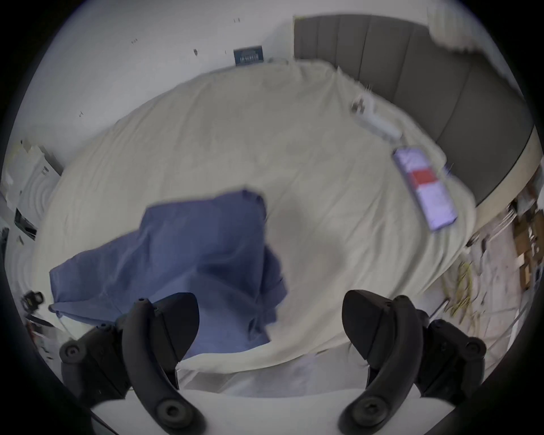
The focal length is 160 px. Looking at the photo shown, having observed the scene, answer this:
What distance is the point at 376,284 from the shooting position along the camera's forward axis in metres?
0.16

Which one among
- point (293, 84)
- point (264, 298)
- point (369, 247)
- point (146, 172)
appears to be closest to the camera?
point (264, 298)

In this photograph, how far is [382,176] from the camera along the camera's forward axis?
8.86 inches

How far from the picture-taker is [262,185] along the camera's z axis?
0.23 meters

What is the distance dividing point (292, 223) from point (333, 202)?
6.5 centimetres

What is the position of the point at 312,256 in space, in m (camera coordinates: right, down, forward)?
(0.048, 0.045, 0.183)

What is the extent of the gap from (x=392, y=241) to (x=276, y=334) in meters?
0.19

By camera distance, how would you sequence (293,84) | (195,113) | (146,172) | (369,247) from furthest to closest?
(293,84)
(195,113)
(146,172)
(369,247)

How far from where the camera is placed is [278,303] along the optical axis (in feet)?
0.53

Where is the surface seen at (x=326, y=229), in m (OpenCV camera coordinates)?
(0.068, 0.014, 0.195)

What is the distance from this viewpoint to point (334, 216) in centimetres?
20.2

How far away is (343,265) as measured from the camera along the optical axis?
175mm

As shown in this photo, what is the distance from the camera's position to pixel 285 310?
16.0 centimetres

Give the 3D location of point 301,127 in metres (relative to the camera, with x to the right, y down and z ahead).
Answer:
(0.056, -0.175, 0.277)

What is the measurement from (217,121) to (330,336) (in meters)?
0.43

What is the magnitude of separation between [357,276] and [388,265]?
51 millimetres

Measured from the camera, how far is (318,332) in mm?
149

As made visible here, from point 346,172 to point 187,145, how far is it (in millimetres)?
310

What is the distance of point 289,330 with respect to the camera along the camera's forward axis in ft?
0.50

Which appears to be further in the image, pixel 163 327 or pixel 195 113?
pixel 195 113

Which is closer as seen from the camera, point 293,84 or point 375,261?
point 375,261

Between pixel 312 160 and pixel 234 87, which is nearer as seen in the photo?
pixel 312 160

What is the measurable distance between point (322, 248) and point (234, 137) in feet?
0.82
